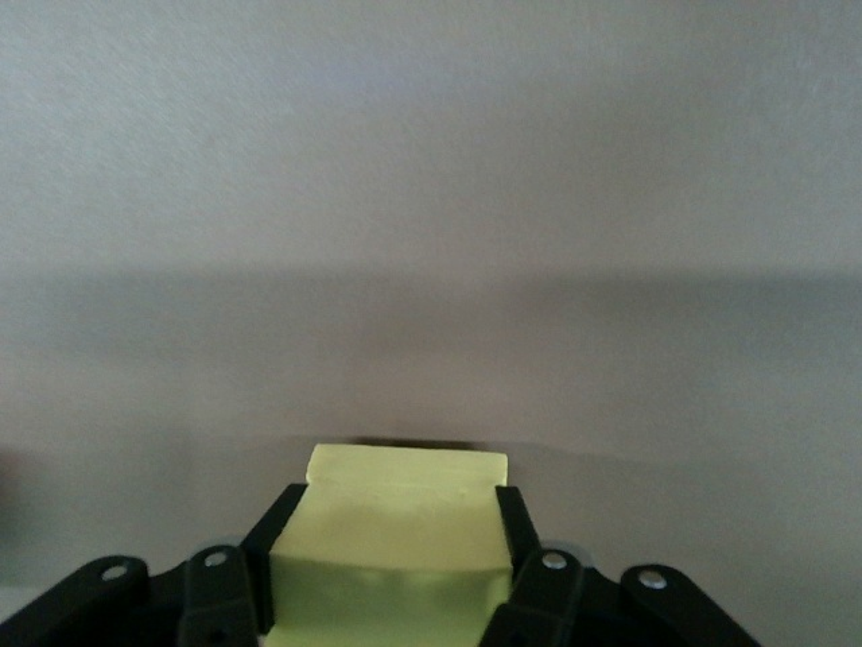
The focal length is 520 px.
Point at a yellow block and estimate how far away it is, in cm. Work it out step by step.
Location: (391, 553)
Opposite edges: (275, 545), (505, 545)
Span in the image = 505 − 275 = 230 px
Physical span ≈ 5.4 cm
Depth = focal length × physical span ÷ span in the image = 520 × 5.4 ÷ 230 = 12.2 cm
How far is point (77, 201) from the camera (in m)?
0.168
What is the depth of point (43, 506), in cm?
19.4
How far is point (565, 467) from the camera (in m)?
0.184
